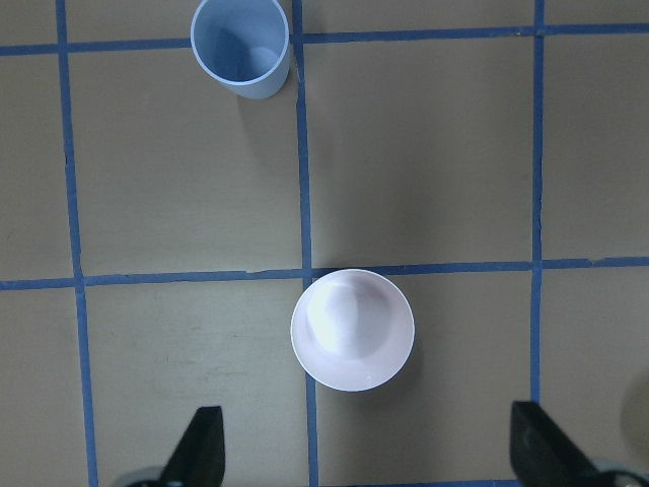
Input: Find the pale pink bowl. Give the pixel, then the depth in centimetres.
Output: (351, 329), 49.4 centimetres
